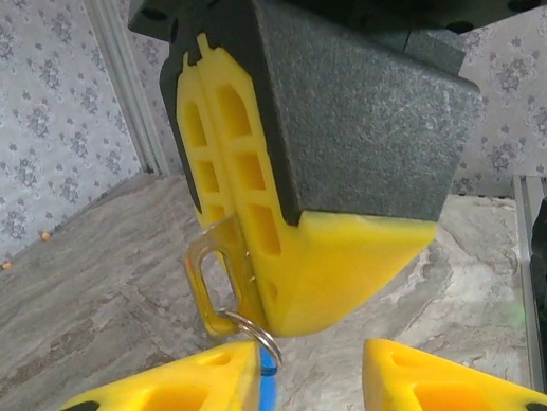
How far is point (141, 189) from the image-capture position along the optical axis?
0.822 metres

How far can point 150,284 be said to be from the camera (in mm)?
561

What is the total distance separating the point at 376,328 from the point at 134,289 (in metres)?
0.317

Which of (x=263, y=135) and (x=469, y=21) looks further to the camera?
(x=469, y=21)

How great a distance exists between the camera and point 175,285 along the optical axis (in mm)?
552

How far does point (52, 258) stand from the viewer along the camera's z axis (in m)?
0.658

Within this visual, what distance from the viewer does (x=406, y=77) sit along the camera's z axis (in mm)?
78

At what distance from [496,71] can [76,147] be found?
73.0cm

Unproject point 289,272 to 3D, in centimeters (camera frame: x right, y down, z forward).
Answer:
(0.3, 1.3, 7.9)

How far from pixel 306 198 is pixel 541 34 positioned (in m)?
0.641

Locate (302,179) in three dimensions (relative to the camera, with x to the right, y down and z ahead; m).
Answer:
(0.005, -0.004, 0.068)

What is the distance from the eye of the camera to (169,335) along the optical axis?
18.75 inches

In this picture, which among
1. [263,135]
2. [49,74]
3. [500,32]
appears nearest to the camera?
[263,135]

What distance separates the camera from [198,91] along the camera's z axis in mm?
87

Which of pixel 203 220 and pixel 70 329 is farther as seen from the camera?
pixel 70 329

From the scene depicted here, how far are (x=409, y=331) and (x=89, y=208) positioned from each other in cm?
64.6

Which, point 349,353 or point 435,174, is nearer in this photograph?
point 435,174

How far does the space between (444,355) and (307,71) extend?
39.6 centimetres

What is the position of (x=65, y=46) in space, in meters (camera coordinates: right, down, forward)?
(-0.366, -0.281, 0.754)

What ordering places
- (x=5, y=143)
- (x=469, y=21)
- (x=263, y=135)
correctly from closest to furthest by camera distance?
(x=263, y=135) < (x=469, y=21) < (x=5, y=143)

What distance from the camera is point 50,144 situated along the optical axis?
748mm

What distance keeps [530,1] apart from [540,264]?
1.538 feet

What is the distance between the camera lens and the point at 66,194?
0.782 metres
